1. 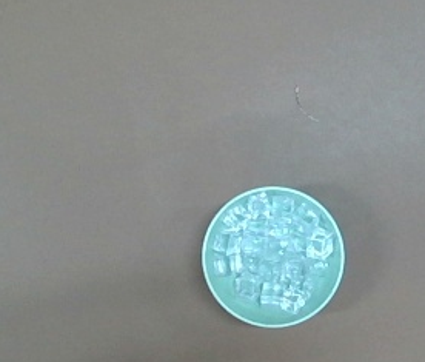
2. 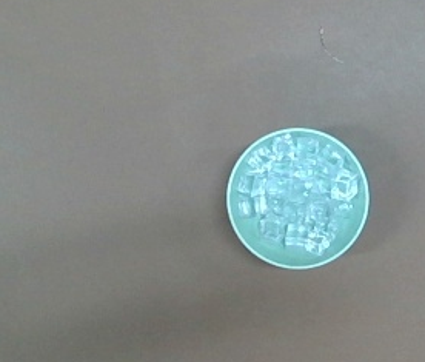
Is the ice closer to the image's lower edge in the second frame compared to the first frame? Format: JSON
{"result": "no"}
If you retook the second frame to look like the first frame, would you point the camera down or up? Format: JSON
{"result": "up"}
